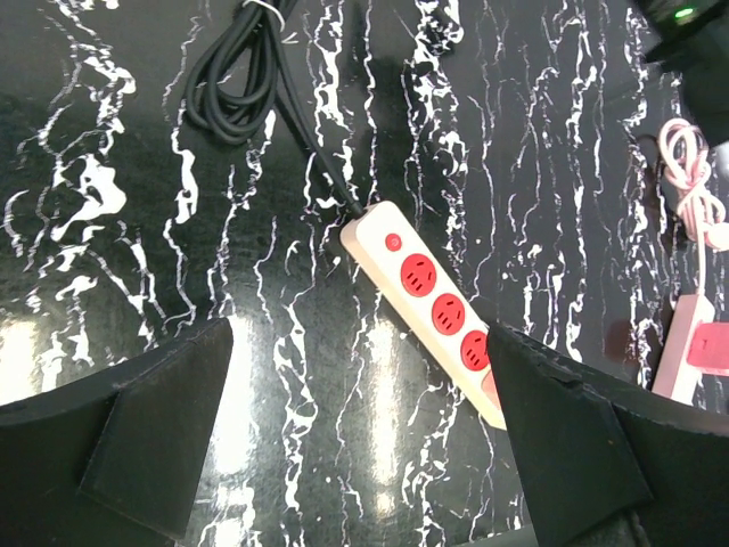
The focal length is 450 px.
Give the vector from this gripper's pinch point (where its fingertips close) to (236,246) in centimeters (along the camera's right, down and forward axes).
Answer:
(-9.4, -4.2, 17.9)

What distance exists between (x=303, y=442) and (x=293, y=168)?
216 mm

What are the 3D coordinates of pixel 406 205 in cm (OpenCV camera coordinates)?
(3.6, -6.5, 40.3)

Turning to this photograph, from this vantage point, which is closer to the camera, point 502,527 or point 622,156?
point 502,527

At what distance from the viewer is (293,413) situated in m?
0.343

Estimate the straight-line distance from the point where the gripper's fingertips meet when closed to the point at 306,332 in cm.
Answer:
20.9

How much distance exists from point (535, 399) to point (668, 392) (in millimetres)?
565

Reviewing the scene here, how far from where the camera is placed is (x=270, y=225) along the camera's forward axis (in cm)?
34.2

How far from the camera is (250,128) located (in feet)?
1.050

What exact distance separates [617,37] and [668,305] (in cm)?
36.3

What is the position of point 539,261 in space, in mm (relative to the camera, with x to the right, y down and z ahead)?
(188, -18, 482)

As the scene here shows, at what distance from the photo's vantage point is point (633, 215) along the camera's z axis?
570mm

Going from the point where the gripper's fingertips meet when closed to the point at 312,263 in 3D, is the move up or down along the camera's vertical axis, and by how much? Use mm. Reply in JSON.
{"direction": "up", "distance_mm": 30}

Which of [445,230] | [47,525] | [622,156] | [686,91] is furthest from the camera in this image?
[622,156]

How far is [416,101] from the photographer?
414mm

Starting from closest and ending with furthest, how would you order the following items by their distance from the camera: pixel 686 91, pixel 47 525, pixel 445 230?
pixel 47 525 < pixel 686 91 < pixel 445 230

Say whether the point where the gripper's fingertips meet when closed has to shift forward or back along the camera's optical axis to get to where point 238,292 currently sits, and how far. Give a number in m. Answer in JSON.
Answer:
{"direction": "forward", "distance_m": 0.179}

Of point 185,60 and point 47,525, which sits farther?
point 185,60

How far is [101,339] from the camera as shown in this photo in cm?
28.5

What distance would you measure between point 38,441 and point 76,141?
28.6cm

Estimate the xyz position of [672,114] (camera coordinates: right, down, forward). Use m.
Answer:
(0.439, -0.233, 0.628)

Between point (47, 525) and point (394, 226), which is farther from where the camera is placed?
point (394, 226)

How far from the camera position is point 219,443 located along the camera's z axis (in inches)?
12.44

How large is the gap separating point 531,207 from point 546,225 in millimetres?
28

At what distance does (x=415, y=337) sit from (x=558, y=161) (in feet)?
0.911

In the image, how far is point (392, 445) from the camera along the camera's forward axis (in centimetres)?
38.3

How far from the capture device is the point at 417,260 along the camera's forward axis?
0.366 meters
